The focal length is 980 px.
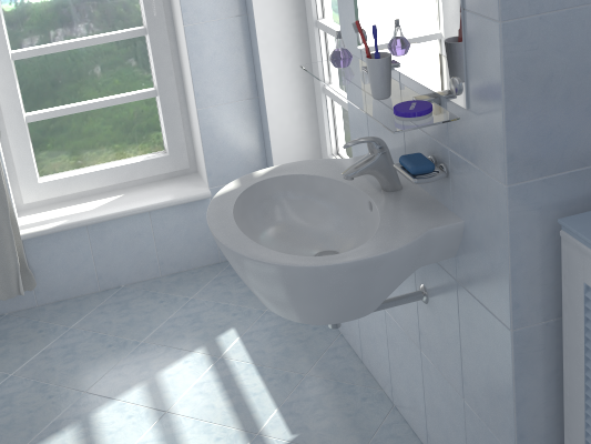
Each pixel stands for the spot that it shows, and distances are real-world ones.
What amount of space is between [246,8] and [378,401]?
1563 mm

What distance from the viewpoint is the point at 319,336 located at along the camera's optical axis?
3.46 metres

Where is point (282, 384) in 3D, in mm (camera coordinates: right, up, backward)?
(-45, -525, -3219)

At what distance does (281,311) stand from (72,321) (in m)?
1.68

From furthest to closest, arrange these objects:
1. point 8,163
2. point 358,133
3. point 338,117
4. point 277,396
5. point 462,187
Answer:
point 8,163 → point 338,117 → point 277,396 → point 358,133 → point 462,187

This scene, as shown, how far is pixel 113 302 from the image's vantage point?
386 centimetres

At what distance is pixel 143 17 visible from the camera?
380cm

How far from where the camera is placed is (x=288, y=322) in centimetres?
357

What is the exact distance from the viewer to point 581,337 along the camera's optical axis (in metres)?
2.04

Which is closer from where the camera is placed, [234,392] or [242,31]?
[234,392]

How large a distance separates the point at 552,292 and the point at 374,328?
1016 millimetres

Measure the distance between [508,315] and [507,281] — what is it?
0.08 m

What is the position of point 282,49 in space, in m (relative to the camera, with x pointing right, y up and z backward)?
(-0.05, 0.65, -3.71)

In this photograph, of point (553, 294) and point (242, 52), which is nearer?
point (553, 294)

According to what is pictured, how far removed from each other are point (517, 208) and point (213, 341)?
1.73m

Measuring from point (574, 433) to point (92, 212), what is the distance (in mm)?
2235

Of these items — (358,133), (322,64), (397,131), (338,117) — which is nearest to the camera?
(397,131)

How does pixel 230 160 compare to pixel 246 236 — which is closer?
pixel 246 236

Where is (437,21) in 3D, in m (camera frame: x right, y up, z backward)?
(0.30, 0.43, -2.09)

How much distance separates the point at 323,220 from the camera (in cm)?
257

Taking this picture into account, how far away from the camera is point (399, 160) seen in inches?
89.8

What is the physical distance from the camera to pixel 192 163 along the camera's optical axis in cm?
410

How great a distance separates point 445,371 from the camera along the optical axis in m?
2.56
